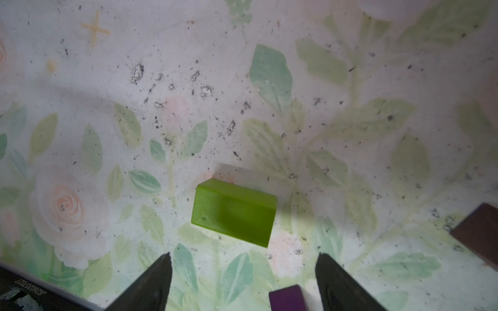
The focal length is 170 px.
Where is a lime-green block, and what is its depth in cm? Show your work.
Position in the image: (234, 213)
Endpoints: (194, 200), (273, 222)
Apparent size = √((273 − 194)² + (222 − 200)²) = 82 px
Real size ≈ 6.0 cm
Distance = focal length × real size / apparent size = 170 × 6.0 / 82 = 12.4 cm
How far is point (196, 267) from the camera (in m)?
0.170
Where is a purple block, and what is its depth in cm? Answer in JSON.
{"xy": [286, 298], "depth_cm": 14.9}
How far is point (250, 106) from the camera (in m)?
0.144
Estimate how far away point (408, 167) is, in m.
0.127
